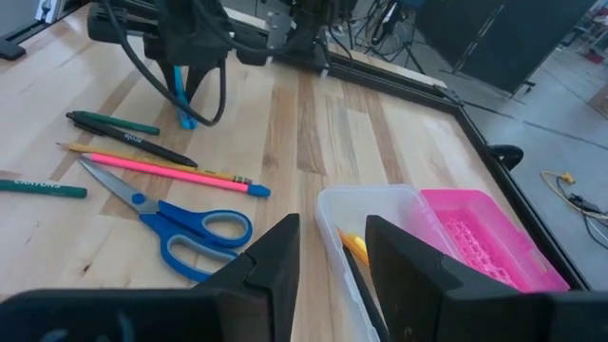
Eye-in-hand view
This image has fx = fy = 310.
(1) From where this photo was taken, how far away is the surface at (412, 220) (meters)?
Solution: 0.37 meters
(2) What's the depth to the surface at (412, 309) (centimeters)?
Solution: 7 centimeters
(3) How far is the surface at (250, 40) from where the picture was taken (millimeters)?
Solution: 377 millimeters
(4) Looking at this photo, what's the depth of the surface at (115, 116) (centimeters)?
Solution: 35 centimeters
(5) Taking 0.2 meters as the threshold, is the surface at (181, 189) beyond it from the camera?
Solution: yes
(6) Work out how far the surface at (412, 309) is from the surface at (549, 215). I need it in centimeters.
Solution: 281 centimeters
